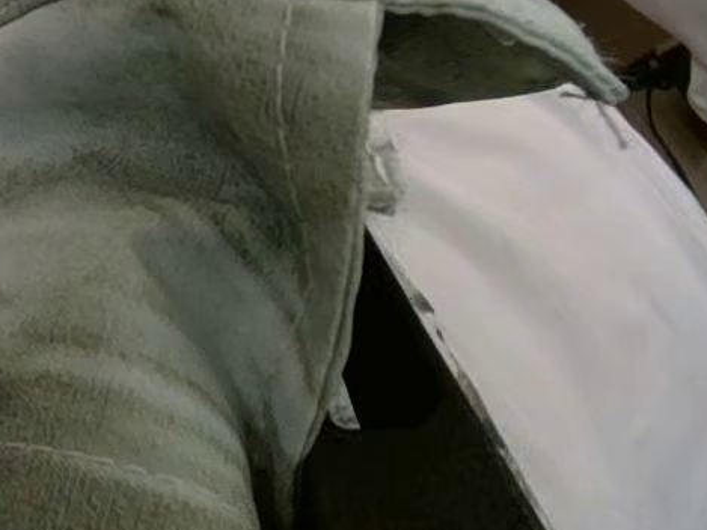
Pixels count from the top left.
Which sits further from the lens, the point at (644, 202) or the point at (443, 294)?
point at (644, 202)
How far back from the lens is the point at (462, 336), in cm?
52.4
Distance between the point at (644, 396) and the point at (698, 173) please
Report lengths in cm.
108.2
